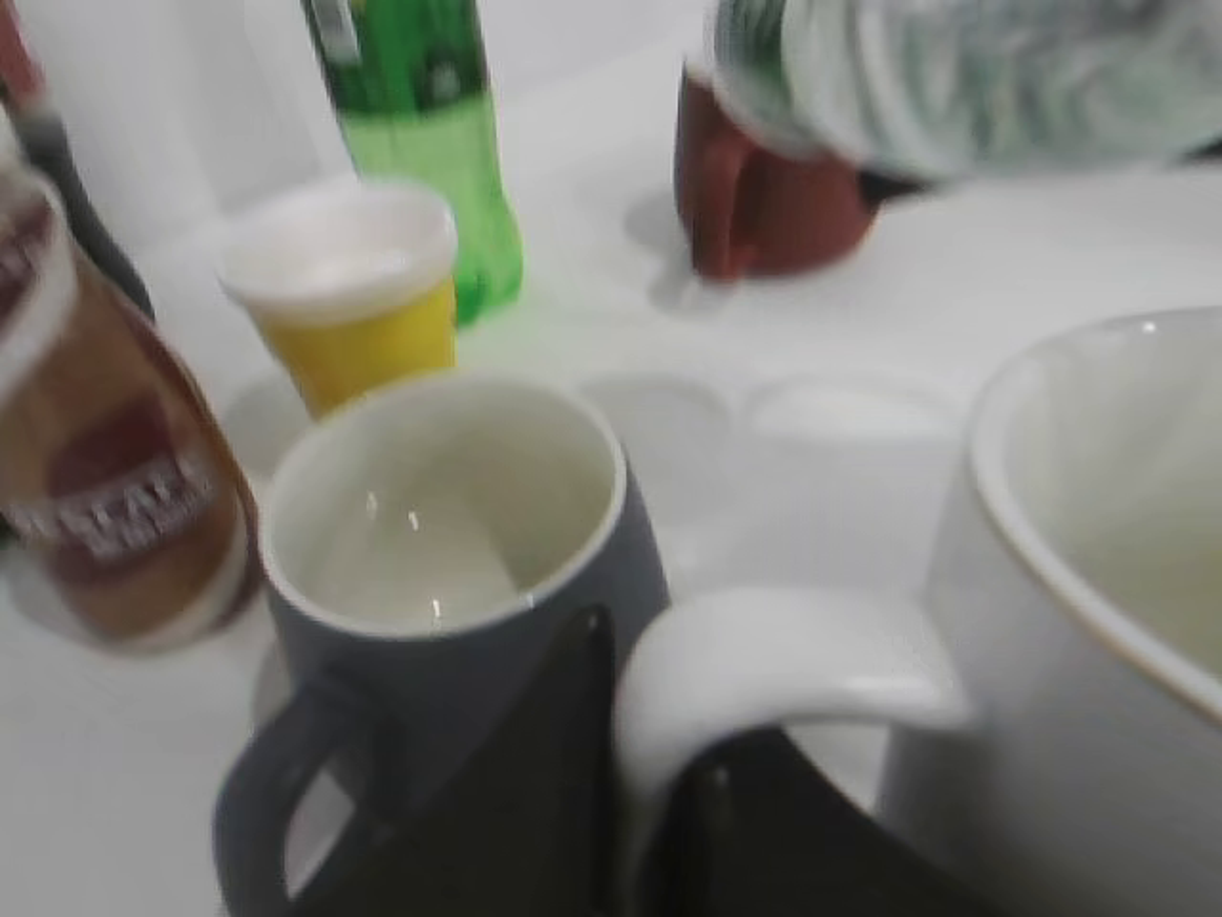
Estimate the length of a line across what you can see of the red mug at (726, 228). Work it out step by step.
Actual span ≈ 5.3 cm
Edge pixels: (700, 271), (774, 153)
Span in the image = √((774 - 700)² + (271 - 153)²) = 139 px
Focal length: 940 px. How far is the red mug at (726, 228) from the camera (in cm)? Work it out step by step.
Depth = focal length × actual span / span in the image = 940 × 5.3 / 139 = 35.8 cm
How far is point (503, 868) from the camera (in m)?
0.066
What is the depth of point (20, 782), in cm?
24.4
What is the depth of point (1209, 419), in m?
0.105
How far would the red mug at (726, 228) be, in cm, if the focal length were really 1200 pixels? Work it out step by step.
Depth = focal length × actual span / span in the image = 1200 × 5.3 / 139 = 45.8 cm
